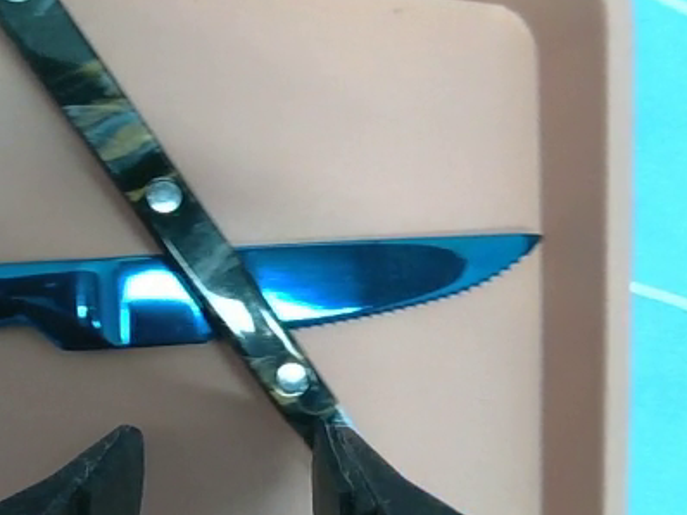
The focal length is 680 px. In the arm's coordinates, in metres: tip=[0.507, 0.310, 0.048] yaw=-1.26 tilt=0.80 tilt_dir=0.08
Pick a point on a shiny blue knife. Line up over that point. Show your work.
Shiny blue knife: at (121, 301)
Going straight down, the gripper lands at: (218, 429)
Gap right in the picture ~ -0.022 m
Gap up in the picture ~ 0.030 m
Picture right, in the arm's axes = (cos(yaw), sin(yaw)) = (cos(-1.26), sin(-1.26)) = (0.306, -0.952)
Picture up, in the arm's axes = (-sin(yaw), cos(yaw)) = (0.952, 0.306)
Move = gap right * picture right + gap up * picture up = -0.022 * (0.306, -0.952) + 0.030 * (0.952, 0.306) = (0.022, 0.030) m
New position = tip + move = (0.507, 0.310) + (0.022, 0.030) = (0.529, 0.340) m
Distance to move = sqrt(0.022**2 + 0.030**2) = 0.037 m
Already lined up (within 0.02 m)? 0.037 >= 0.02, so no
